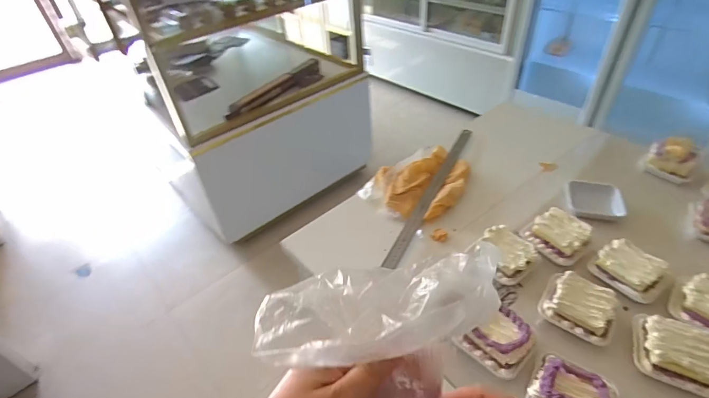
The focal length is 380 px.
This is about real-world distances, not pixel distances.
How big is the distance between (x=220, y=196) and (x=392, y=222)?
132.4cm

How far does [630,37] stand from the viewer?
187.6cm

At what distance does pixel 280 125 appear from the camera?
1947 millimetres

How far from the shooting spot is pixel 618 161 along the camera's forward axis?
3.032ft

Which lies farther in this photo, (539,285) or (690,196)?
(690,196)

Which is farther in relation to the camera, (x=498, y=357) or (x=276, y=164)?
(x=276, y=164)

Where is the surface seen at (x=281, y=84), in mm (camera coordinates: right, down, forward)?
(-374, -584, 1929)

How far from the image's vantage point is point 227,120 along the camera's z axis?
1731mm

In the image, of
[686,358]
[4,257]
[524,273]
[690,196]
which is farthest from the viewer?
[4,257]

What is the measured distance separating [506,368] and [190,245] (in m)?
1.922

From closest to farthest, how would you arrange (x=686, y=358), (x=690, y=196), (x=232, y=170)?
1. (x=686, y=358)
2. (x=690, y=196)
3. (x=232, y=170)

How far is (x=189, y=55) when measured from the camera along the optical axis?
244.1 cm

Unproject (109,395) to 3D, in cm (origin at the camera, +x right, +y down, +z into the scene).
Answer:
(-102.5, 82.4, 158.1)

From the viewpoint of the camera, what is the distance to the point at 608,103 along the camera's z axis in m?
2.117

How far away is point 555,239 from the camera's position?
0.652 metres

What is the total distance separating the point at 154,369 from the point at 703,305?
192.9 centimetres

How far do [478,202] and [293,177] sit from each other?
1.425m

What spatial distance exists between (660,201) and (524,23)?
1.793m

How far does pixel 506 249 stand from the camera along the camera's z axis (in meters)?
0.650

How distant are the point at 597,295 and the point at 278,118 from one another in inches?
65.28

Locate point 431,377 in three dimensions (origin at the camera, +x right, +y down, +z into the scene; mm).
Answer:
(54, 125, 265)

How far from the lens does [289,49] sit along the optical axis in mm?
2744

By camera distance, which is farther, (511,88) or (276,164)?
(511,88)
